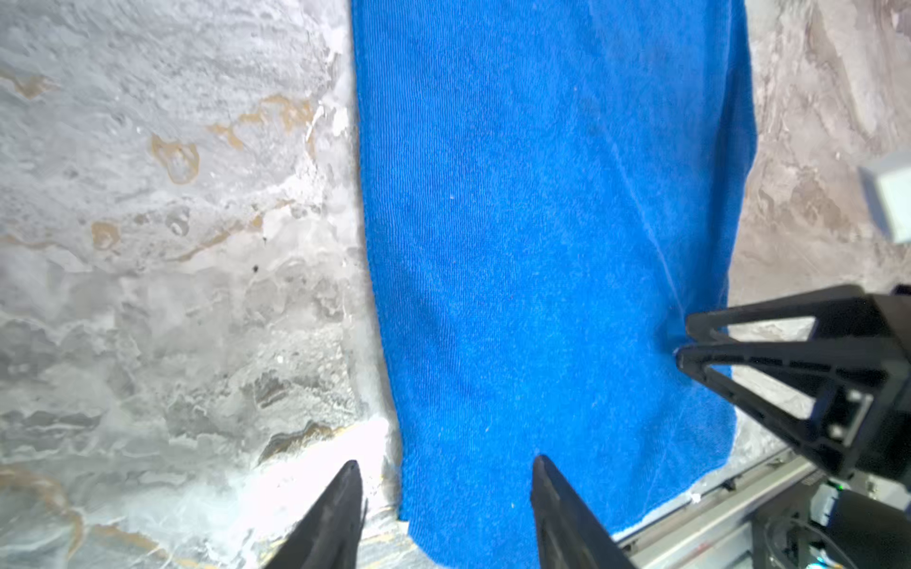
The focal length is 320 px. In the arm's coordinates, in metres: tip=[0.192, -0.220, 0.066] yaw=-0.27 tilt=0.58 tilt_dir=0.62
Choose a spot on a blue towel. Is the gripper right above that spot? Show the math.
Blue towel: at (558, 127)
Where the gripper would land: (396, 409)
Offset right in the picture: about 0.092 m
Offset up in the picture: about 0.134 m
Picture right, in the arm's axes = (cos(yaw), sin(yaw)) = (cos(-0.27), sin(-0.27)) = (0.964, -0.267)
Picture up, in the arm's axes = (-sin(yaw), cos(yaw)) = (0.267, 0.964)
Move = offset right * picture right + offset up * picture up = 0.092 * (0.964, -0.267) + 0.134 * (0.267, 0.964) = (0.124, 0.105) m
New position = tip + move = (0.192, -0.220) + (0.124, 0.105) = (0.316, -0.115) m
Length of the move = sqrt(0.124^2 + 0.105^2) = 0.162 m
Lined up (within 0.02 m)? 0.162 >= 0.02, so no
